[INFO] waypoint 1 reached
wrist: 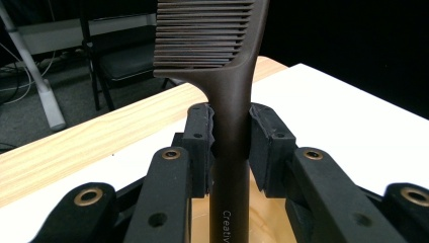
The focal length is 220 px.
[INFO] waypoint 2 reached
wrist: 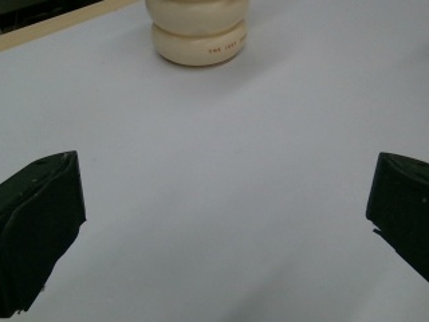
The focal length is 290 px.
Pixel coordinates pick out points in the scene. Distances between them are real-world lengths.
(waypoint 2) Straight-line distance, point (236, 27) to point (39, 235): 272 millimetres.
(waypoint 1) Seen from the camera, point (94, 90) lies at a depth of 1060 millimetres.
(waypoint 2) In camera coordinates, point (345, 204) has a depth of 197 millimetres.
